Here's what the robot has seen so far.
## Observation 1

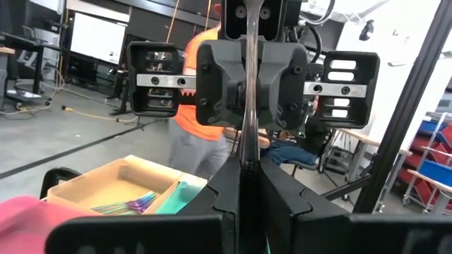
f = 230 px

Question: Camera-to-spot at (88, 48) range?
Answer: Looks like 4.92m.

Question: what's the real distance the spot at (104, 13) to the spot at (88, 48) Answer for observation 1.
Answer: approx 0.84m

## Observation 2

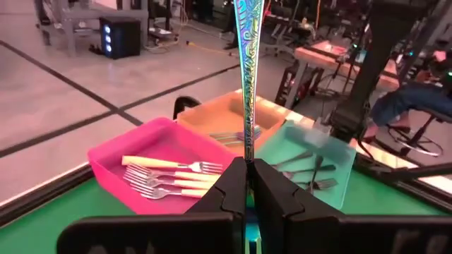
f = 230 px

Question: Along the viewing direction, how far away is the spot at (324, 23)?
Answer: The camera is 4.41m from the spot at (324, 23).

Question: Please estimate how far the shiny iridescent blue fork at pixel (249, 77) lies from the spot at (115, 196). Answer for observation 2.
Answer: 0.39m or so.

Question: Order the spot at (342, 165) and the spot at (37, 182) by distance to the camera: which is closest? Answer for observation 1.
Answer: That would be the spot at (37, 182).

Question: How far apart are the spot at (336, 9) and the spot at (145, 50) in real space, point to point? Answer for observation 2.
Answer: ~3.55m

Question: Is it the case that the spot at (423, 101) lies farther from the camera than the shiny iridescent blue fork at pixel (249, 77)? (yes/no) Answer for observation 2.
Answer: Yes

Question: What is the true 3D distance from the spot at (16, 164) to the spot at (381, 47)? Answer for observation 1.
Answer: It's about 5.49m.

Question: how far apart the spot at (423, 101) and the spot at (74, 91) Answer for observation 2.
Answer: It comes to 3.09m.

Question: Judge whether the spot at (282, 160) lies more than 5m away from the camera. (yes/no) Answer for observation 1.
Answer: No

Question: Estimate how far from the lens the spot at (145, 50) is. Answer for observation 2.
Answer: The spot at (145, 50) sits about 3.56m away.

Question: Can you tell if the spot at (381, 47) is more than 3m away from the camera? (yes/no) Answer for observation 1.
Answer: Yes

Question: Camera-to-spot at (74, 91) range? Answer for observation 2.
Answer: Its depth is about 2.25m.

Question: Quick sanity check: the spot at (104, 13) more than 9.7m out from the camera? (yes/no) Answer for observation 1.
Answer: No

